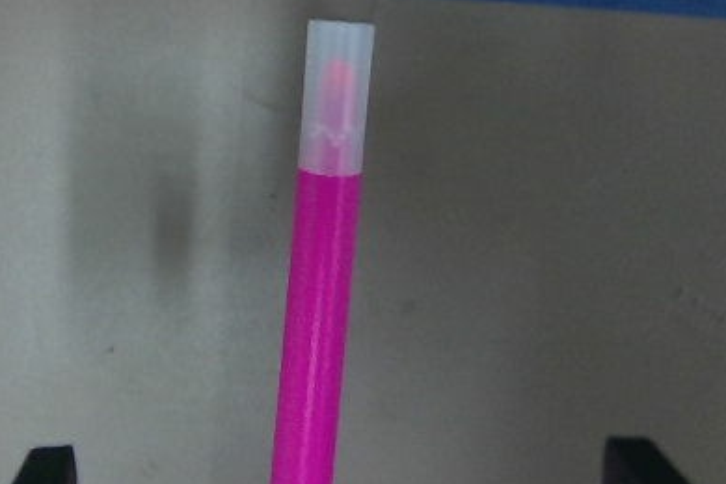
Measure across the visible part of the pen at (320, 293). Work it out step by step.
Physical size ≈ 1.6 cm
Opposite edges: (286, 290), (351, 296)
Apparent size = √((351 - 286)² + (296 - 290)²) = 65 px
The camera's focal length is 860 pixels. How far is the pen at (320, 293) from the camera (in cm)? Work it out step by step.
Depth = focal length · physical size / apparent size = 860 · 1.6 / 65 = 21.2 cm
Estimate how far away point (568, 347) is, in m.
0.218
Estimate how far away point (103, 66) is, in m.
0.211
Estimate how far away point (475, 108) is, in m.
0.211
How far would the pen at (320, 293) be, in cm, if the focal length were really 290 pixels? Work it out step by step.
Depth = focal length · physical size / apparent size = 290 · 1.6 / 65 = 7.1 cm
